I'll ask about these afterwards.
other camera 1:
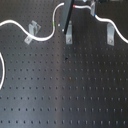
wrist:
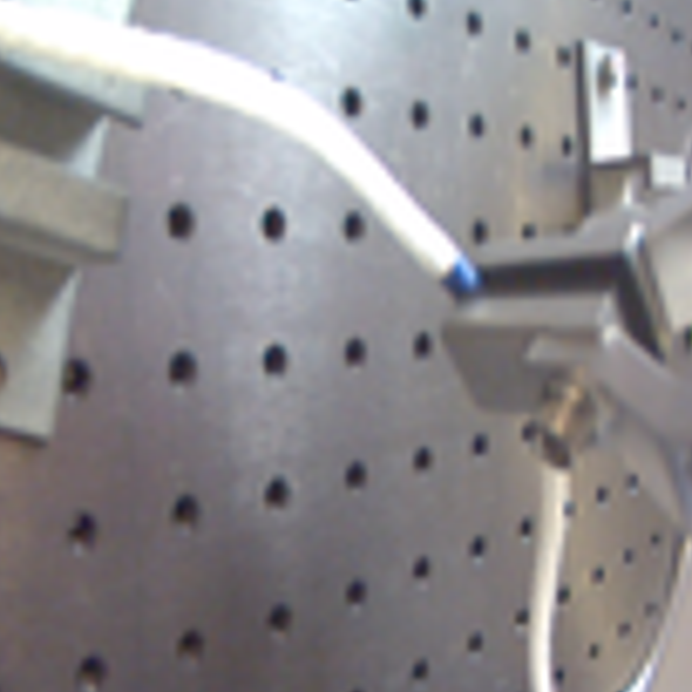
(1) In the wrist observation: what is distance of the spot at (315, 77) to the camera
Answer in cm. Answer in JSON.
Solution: {"estimate_cm": 17.7}
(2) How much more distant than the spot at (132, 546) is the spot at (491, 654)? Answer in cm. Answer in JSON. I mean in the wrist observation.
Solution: {"estimate_cm": 7.9}
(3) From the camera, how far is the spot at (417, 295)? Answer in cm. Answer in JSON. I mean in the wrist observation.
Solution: {"estimate_cm": 20.1}
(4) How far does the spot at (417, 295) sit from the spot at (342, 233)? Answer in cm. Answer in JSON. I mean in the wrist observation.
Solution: {"estimate_cm": 2.9}
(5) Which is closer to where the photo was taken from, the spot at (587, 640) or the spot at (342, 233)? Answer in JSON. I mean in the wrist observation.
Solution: {"estimate": "spot at (342, 233)"}
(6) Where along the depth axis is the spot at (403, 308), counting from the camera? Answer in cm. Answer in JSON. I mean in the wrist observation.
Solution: {"estimate_cm": 19.7}
